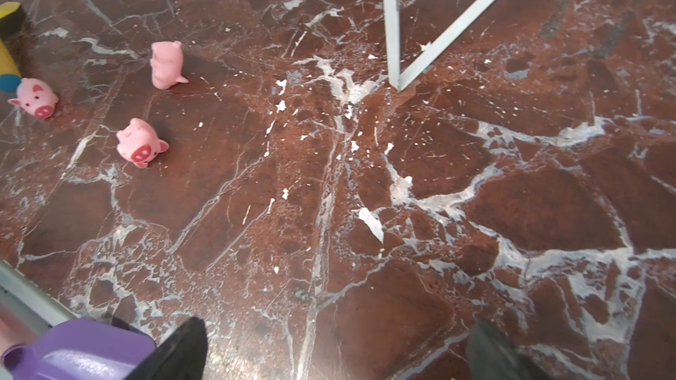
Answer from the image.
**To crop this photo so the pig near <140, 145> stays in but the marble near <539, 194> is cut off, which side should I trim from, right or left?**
right

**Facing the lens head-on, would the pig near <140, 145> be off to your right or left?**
right

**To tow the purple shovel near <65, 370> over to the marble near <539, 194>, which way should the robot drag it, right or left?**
right

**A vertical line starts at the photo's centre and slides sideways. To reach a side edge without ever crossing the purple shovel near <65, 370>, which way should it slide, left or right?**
right

